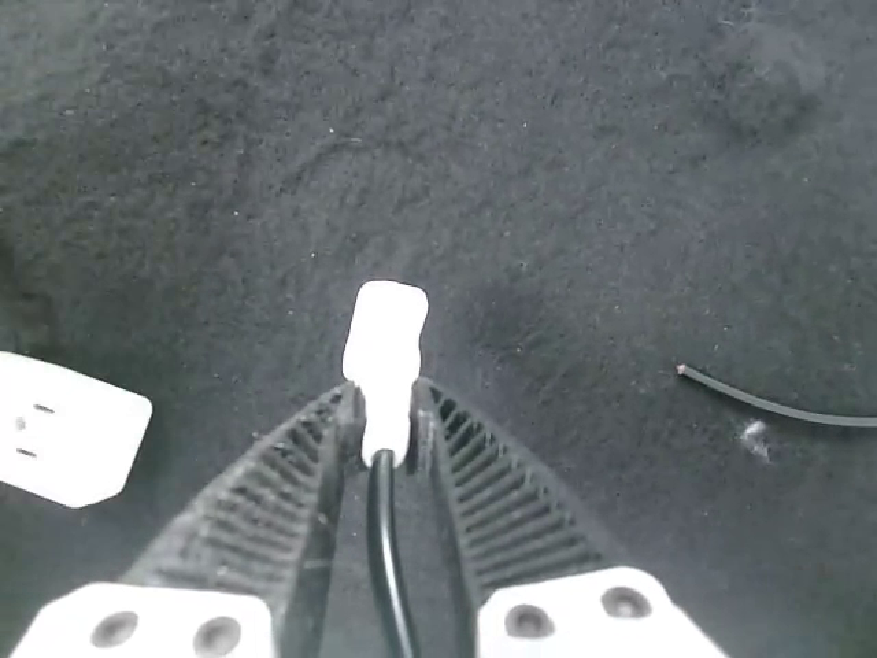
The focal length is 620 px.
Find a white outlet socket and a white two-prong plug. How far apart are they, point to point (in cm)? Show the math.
White outlet socket: at (60, 429), depth ≈ 16.2 cm
White two-prong plug: at (384, 335), depth ≈ 13.8 cm
Gap across the image ≈ 8.9 cm
Depth gap = 16.2 − 13.8 = 2.4 cm
Total distance = √(gap across the image² + depth gap²) = √(8.9² + 2.4²) = 9.2 cm
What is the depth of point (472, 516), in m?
0.093
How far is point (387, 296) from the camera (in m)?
0.143
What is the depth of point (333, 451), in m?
0.108
